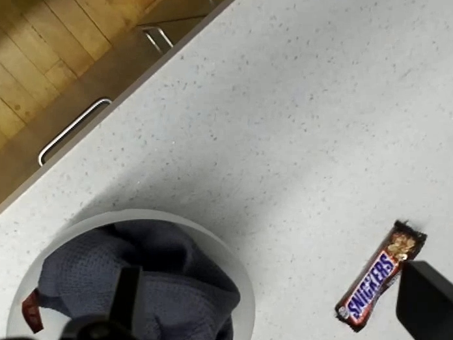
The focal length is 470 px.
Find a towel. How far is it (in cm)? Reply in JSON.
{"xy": [191, 299], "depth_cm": 34.5}
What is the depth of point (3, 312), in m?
0.437
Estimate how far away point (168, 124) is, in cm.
41.6
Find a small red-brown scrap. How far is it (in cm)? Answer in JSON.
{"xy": [32, 313], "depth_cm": 38.2}
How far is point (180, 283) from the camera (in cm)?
34.3
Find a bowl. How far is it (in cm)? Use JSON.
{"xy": [245, 306], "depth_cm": 40.5}
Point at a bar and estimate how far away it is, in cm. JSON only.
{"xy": [373, 283], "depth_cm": 51.3}
